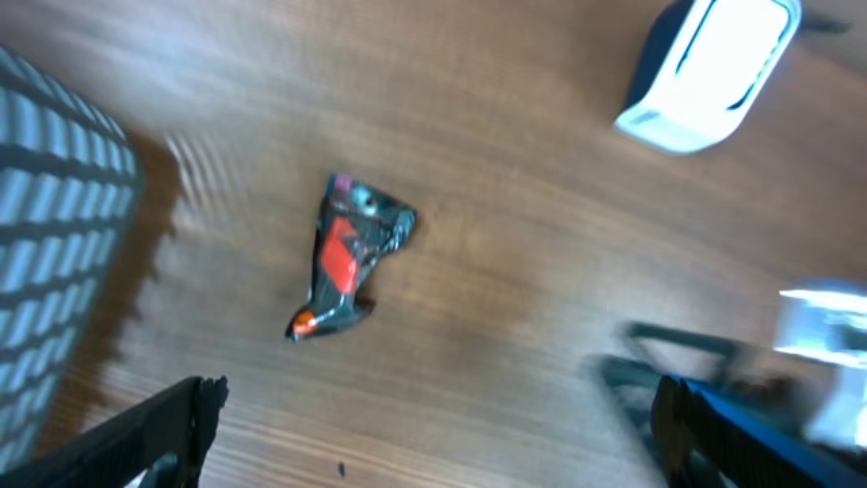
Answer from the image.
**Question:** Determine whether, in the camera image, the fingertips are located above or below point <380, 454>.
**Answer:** Above.

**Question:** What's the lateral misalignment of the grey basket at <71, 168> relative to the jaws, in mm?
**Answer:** 190 mm left.

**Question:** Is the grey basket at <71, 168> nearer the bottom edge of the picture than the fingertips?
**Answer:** No.

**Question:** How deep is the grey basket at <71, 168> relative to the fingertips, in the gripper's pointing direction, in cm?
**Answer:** About 15.2 cm.

